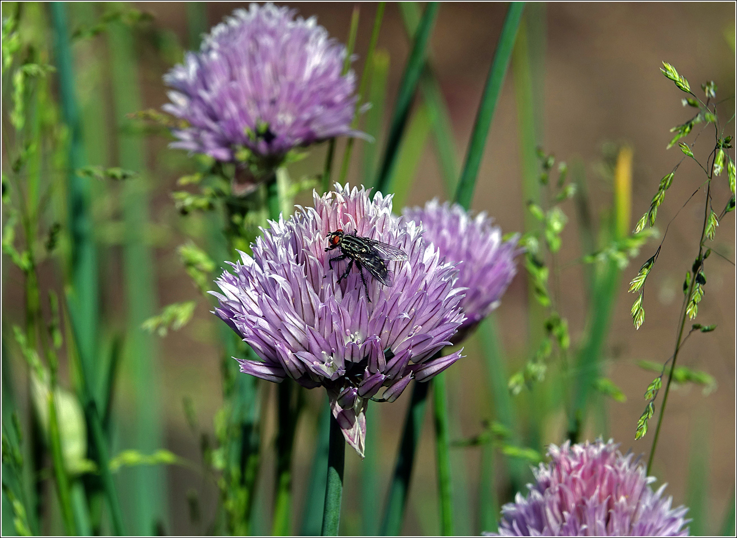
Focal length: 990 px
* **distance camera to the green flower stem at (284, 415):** 16 centimetres
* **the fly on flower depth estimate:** 12 centimetres
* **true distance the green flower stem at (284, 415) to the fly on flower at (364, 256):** 5 centimetres
